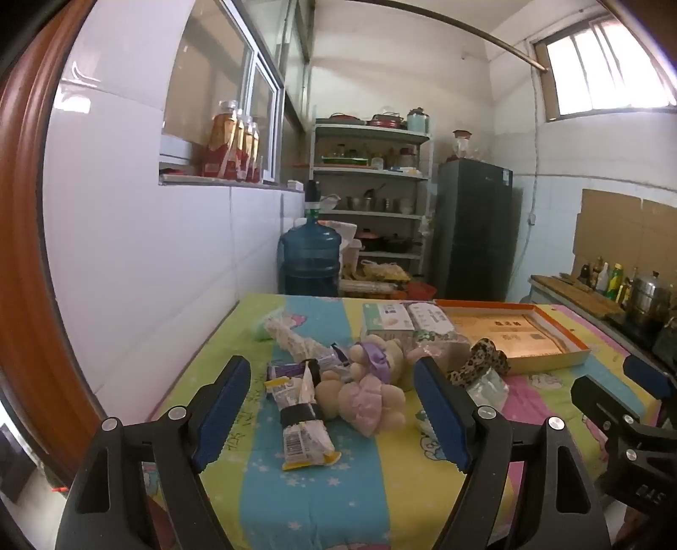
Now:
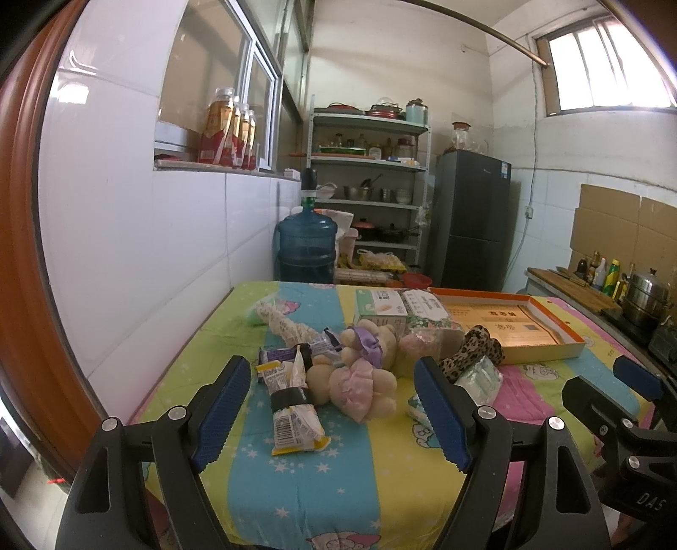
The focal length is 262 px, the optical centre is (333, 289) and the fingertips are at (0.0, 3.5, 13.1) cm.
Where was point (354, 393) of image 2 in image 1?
[364, 408]
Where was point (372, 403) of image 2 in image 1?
[382, 418]
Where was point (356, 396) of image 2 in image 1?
[365, 411]
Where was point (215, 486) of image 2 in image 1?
[227, 501]
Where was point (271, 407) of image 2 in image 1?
[281, 423]
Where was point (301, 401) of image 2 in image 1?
[311, 417]
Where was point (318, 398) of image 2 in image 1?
[327, 413]
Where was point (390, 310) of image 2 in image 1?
[397, 325]
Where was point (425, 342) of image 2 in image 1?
[432, 356]
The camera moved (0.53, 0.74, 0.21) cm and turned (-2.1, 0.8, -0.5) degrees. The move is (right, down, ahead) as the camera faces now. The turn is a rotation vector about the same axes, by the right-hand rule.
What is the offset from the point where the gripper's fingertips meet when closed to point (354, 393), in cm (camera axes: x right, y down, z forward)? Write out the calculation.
Same point in image 1: (364, 408)
Lens distortion: small
Without the rotation = (364, 408) rotated by (2.1, -0.8, 0.5) degrees = (359, 397)
Parallax in x = 359 - 354 = 5 px, too small to triangulate
Estimated depth ≈ 24.1 cm
Right of the camera ≈ 2.0 cm
Down from the camera ≈ 10.2 cm
Offset = (right, down, depth) - fingertips = (2.0, 10.2, 24.1) - (0.0, 3.5, 13.1) = (2.0, 6.7, 11.0) cm
Between the fingers? no
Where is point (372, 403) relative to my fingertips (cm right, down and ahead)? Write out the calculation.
Same point in image 1: (382, 418)
Lens distortion: too large to triangulate
Estimated depth ≈ 23.3 cm
Right of the camera ≈ 3.8 cm
Down from the camera ≈ 11.0 cm
Offset = (right, down, depth) - fingertips = (3.8, 11.0, 23.3) - (0.0, 3.5, 13.1) = (3.8, 7.5, 10.2) cm
Between the fingers? no
